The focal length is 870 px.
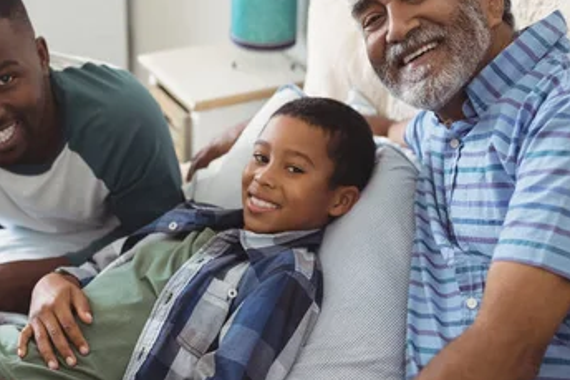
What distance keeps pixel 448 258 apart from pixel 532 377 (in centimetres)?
27

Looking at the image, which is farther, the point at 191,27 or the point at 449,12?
the point at 191,27

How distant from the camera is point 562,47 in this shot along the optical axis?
1.25 meters

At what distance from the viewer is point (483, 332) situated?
40.3 inches

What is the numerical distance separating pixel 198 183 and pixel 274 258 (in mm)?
453

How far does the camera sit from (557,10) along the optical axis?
4.20 feet

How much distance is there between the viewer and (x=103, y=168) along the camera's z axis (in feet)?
5.23

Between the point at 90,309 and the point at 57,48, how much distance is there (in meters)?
2.23

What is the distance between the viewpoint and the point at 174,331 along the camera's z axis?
4.21 ft

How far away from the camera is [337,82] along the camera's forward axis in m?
1.83

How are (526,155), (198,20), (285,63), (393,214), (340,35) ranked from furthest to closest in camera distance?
(198,20) > (285,63) > (340,35) > (393,214) > (526,155)

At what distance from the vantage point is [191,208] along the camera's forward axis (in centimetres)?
153

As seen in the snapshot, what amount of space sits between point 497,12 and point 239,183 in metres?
0.58

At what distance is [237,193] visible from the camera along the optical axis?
1.63 m

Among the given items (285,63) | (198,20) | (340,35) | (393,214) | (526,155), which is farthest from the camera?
(198,20)

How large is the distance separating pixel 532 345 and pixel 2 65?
902 millimetres

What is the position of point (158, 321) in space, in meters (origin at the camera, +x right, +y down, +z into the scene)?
(-0.19, 0.19, 1.29)

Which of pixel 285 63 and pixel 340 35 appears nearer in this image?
pixel 340 35

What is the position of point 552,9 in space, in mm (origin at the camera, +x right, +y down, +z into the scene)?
(437, -295, 1425)

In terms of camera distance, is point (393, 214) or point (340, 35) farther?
point (340, 35)

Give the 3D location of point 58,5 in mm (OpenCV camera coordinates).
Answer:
(-863, -701, 3261)

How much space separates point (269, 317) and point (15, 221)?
78 cm

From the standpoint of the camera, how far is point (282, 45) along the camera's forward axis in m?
2.37
